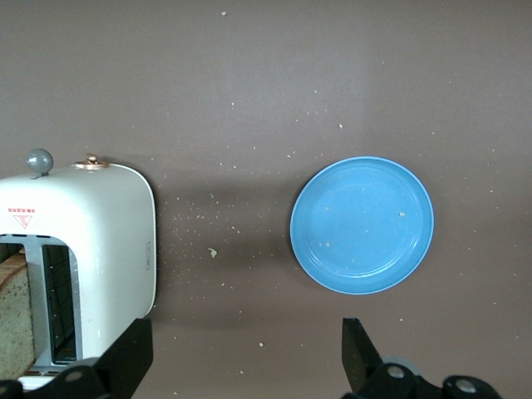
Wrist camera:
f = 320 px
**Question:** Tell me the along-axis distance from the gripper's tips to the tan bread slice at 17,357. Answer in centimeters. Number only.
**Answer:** 12.8

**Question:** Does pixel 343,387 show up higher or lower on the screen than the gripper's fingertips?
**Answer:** lower

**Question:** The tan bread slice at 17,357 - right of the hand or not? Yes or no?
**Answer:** no

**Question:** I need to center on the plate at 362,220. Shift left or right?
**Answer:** right

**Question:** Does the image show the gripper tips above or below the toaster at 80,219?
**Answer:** below

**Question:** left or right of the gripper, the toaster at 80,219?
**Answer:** left

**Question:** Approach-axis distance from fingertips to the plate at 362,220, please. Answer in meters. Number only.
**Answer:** 0.299

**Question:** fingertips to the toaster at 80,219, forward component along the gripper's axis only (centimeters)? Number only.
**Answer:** 13.5

